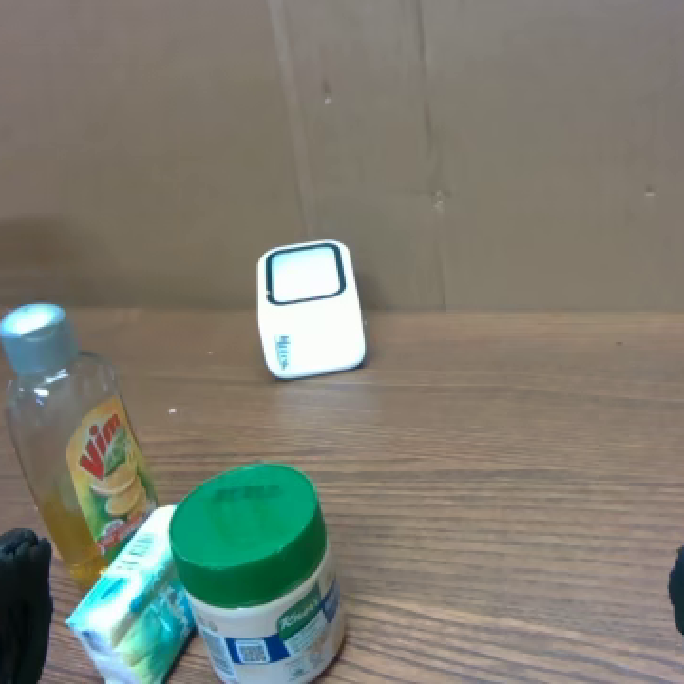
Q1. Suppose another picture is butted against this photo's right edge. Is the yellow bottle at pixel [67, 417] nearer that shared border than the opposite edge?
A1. no

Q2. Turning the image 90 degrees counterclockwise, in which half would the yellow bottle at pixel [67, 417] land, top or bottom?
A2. bottom

